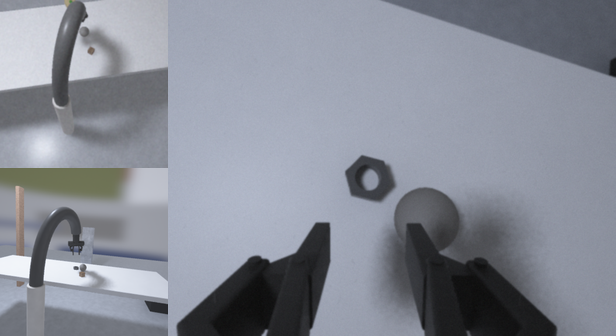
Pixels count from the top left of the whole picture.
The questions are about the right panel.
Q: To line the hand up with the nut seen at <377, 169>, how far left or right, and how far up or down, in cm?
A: 0.8 to the right / 1.0 up
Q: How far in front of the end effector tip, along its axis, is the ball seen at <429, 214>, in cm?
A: 7.9
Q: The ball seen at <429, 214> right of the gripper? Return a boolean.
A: True
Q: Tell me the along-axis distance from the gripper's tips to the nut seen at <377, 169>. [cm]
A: 12.9
